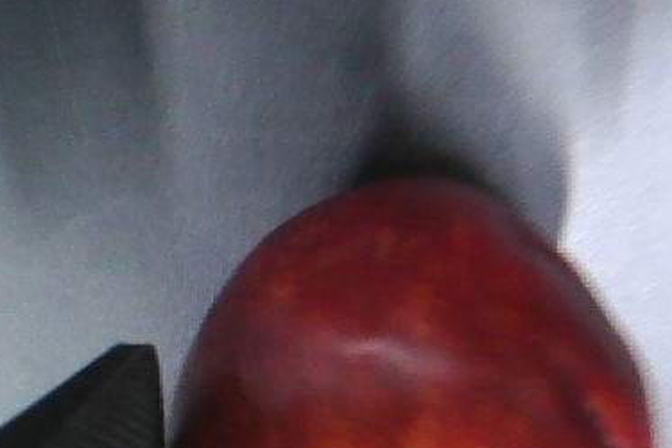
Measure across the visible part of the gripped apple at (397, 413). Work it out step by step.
Physical size ≈ 6.3 cm
Opposite edges: (178, 413), (646, 413)
Size in pixels = 646 − 178 = 468 px
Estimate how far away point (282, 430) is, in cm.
10.8
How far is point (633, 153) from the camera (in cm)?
17.8
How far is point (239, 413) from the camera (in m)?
0.11
